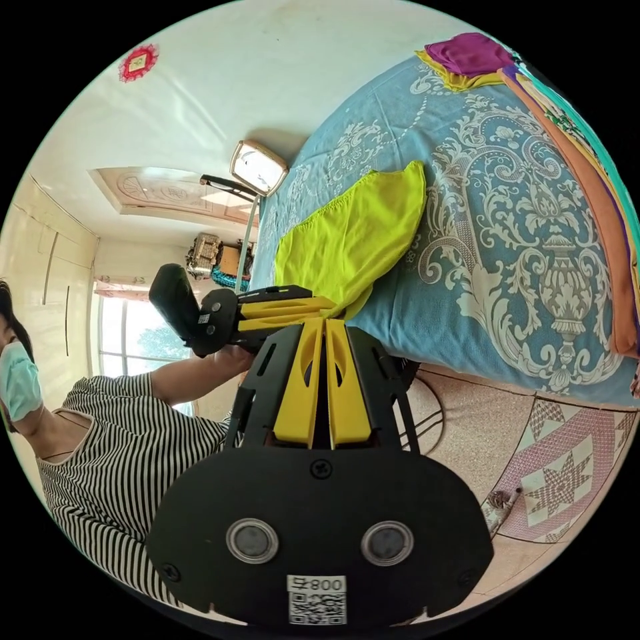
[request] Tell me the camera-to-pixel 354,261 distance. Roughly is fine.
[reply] The camera is 413 mm from pixel 354,261.
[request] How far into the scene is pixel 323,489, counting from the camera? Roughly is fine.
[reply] It's about 40 mm away.
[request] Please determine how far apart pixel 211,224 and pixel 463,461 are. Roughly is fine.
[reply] Estimated: 3547 mm.
